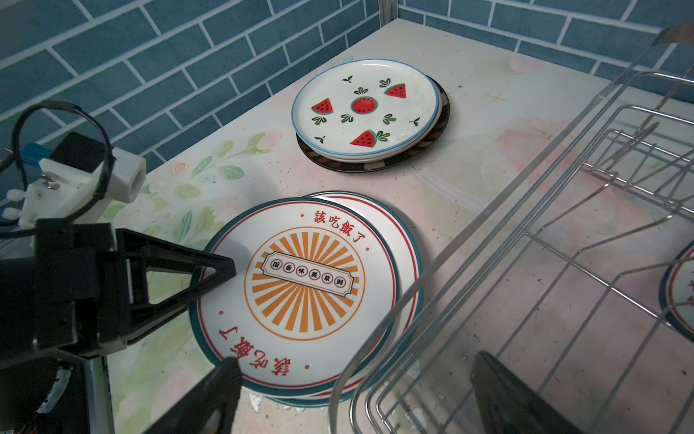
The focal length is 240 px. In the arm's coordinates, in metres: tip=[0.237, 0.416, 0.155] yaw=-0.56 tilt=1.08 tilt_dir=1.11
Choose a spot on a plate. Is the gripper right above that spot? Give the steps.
Plate: at (358, 109)
Where the gripper would land: (380, 389)
Error right in the image: about -0.005 m
Error up in the image: about 0.330 m
Image right, in the arm's axes = (cos(yaw), sin(yaw)) = (cos(-0.56), sin(-0.56)) = (0.847, -0.531)
Image up, in the arm's axes = (-sin(yaw), cos(yaw)) = (0.531, 0.847)
Move = error right * image right + error up * image up = -0.005 * (0.847, -0.531) + 0.330 * (0.531, 0.847) = (0.171, 0.282) m
Goal = tip + move = (0.237, 0.416) + (0.171, 0.282) = (0.408, 0.698) m
Distance to move = sqrt(0.171^2 + 0.282^2) = 0.330 m
Lined up (within 0.02 m)? 0.330 >= 0.02, so no
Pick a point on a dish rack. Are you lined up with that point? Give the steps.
Dish rack: at (569, 247)
Where the gripper would land: (380, 389)
Error right in the image: about 0.198 m
Error up in the image: about 0.109 m
Image right, in the arm's axes = (cos(yaw), sin(yaw)) = (cos(-0.56), sin(-0.56)) = (0.847, -0.531)
Image up, in the arm's axes = (-sin(yaw), cos(yaw)) = (0.531, 0.847)
Move = error right * image right + error up * image up = 0.198 * (0.847, -0.531) + 0.109 * (0.531, 0.847) = (0.226, -0.013) m
Goal = tip + move = (0.237, 0.416) + (0.226, -0.013) = (0.463, 0.403) m
Distance to move = sqrt(0.226^2 + (-0.013)^2) = 0.226 m
Lined up (within 0.02 m)? 0.226 >= 0.02, so no
